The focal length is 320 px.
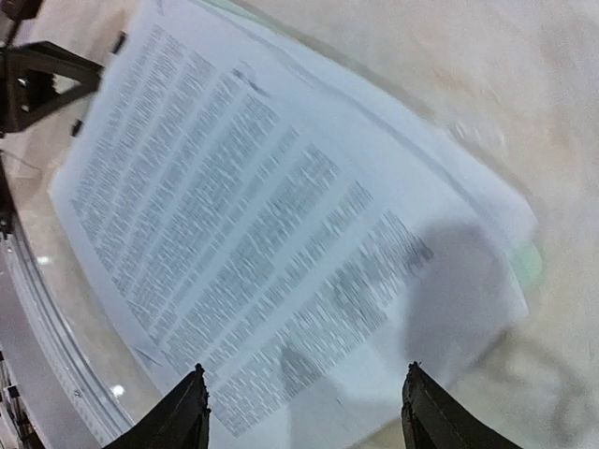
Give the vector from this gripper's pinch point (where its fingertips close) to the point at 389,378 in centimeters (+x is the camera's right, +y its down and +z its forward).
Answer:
(3.8, 1.6, 3.4)

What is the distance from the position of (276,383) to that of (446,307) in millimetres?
93

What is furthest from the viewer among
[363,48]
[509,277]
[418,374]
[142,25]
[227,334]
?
[142,25]

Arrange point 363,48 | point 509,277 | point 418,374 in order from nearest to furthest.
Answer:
point 418,374 → point 509,277 → point 363,48

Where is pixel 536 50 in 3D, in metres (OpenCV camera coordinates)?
(0.101, -0.074, 0.097)

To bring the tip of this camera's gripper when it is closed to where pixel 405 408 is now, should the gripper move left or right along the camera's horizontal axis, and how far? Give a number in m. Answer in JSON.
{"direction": "right", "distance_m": 0.033}

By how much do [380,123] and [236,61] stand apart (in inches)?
3.32

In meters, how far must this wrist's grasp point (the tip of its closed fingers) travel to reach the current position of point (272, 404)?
0.076

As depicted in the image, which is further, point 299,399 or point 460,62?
point 299,399

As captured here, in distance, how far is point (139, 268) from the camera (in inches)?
7.39

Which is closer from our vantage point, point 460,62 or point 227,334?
point 460,62

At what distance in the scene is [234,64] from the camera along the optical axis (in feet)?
0.497

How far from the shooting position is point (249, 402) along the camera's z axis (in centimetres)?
15.8

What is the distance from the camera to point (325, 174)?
13.4 centimetres

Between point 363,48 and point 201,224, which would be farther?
point 201,224

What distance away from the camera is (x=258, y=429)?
0.158 m

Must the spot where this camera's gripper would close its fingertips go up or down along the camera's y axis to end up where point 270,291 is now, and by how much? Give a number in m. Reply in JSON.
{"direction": "up", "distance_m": 0.021}

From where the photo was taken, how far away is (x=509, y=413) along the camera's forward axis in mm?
106

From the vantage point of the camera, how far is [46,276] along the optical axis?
0.289 meters

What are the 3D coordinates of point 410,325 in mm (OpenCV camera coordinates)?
(45, 42, 123)

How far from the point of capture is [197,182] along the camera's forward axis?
0.163 meters

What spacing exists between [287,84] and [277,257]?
0.265 ft

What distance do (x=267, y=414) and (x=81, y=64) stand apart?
0.279m

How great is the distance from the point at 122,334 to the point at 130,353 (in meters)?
0.020

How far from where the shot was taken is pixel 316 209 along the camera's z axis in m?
0.136

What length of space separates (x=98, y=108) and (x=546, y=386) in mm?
333

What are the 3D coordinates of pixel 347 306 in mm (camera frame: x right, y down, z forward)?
(20, 35, 133)
